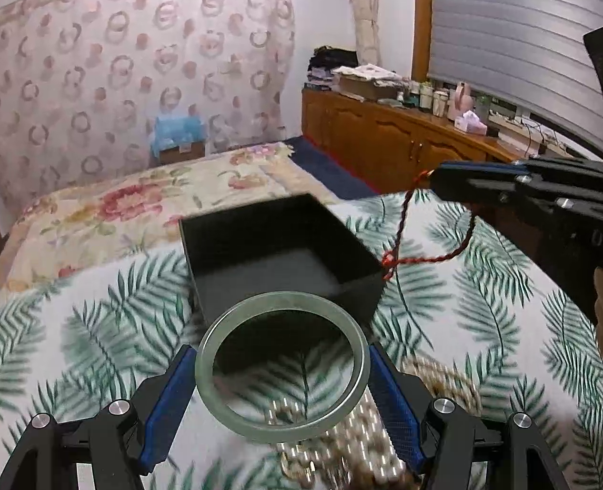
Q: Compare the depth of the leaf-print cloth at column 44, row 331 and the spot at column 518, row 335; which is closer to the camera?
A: the leaf-print cloth at column 44, row 331
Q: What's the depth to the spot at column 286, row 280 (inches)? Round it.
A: 10 inches
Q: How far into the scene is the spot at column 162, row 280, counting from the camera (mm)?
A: 255 millimeters
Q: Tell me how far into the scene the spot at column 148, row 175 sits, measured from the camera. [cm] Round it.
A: 114 centimeters
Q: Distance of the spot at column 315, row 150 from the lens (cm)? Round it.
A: 138 centimeters
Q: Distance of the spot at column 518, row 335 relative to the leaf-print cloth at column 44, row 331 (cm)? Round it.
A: 46 centimeters
